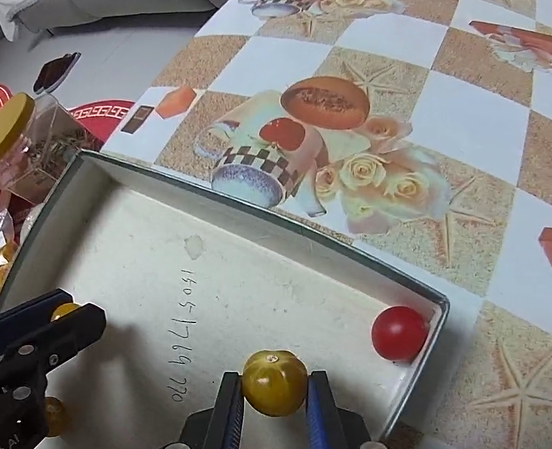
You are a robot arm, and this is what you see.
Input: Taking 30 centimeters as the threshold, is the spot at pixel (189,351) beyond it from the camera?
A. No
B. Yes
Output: A.
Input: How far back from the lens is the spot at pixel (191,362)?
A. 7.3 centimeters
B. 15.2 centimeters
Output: B.
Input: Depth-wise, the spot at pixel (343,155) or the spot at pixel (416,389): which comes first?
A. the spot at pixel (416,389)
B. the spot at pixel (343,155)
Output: A.
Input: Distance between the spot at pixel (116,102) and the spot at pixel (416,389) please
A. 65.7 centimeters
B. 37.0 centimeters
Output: A.
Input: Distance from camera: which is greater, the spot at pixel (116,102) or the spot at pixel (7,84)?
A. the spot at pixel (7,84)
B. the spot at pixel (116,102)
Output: A.
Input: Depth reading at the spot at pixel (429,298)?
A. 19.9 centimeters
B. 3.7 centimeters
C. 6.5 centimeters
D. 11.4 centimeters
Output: D.
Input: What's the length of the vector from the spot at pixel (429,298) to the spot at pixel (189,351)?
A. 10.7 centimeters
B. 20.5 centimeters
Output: A.
